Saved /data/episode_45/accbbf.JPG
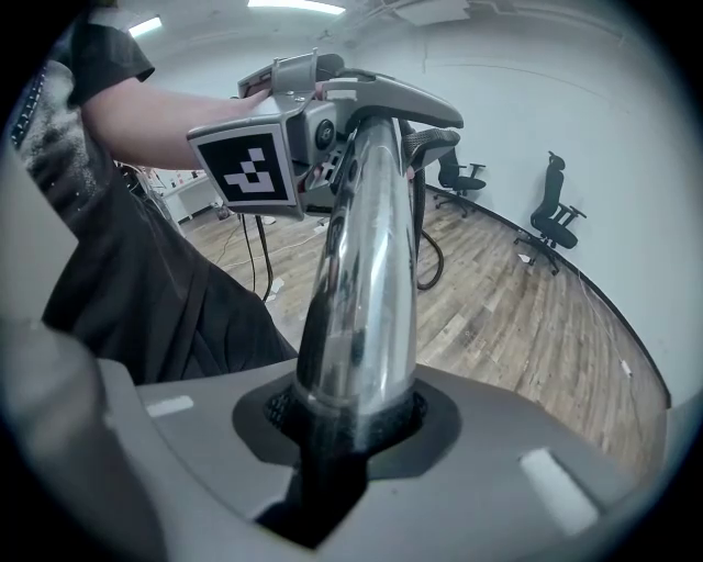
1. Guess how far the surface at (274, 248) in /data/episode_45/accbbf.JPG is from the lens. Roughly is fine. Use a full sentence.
In camera coordinates, the surface at (274, 248) in /data/episode_45/accbbf.JPG has a depth of 5 ft.
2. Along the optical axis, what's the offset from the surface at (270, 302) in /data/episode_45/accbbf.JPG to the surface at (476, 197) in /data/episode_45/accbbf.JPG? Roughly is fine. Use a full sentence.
The surface at (476, 197) in /data/episode_45/accbbf.JPG is farther from the camera than the surface at (270, 302) in /data/episode_45/accbbf.JPG by 3 ft.
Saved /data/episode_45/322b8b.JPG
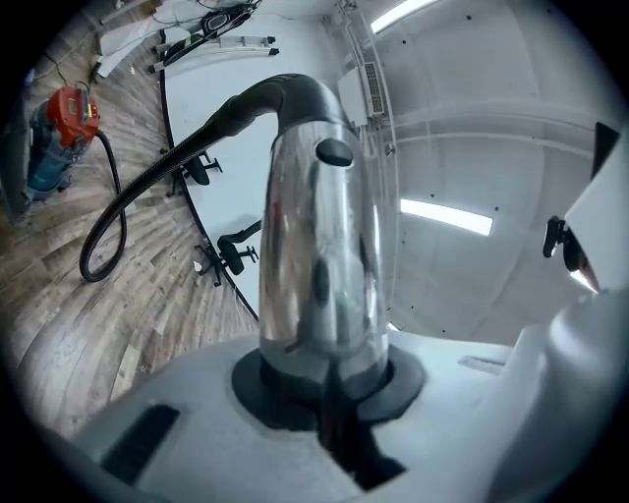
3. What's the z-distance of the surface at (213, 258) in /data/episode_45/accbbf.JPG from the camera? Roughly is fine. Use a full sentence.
The range from the camera to the surface at (213, 258) in /data/episode_45/accbbf.JPG is 5 ft.
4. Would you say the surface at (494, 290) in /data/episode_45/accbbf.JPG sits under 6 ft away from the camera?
yes
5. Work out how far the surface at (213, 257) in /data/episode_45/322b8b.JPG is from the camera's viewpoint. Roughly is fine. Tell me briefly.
The depth of the surface at (213, 257) in /data/episode_45/322b8b.JPG is 5 ft.
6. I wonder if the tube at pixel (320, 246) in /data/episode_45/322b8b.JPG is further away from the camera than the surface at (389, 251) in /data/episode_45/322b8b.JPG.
no
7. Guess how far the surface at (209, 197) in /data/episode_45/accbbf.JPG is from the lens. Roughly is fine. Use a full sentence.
Seen from the camera, the surface at (209, 197) in /data/episode_45/accbbf.JPG lies at a depth of 8 ft.
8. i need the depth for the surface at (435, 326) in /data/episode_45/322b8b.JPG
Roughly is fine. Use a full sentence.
Looking through the camera, the surface at (435, 326) in /data/episode_45/322b8b.JPG is about 10 ft away.
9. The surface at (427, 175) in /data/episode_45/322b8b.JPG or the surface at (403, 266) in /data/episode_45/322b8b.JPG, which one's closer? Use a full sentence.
When the surface at (403, 266) in /data/episode_45/322b8b.JPG and the surface at (427, 175) in /data/episode_45/322b8b.JPG are compared by distance to the camera, the closer is the surface at (427, 175) in /data/episode_45/322b8b.JPG.
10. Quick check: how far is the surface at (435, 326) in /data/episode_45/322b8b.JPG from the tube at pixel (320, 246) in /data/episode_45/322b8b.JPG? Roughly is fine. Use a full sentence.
From the surface at (435, 326) in /data/episode_45/322b8b.JPG to the tube at pixel (320, 246) in /data/episode_45/322b8b.JPG it is 16 ft.
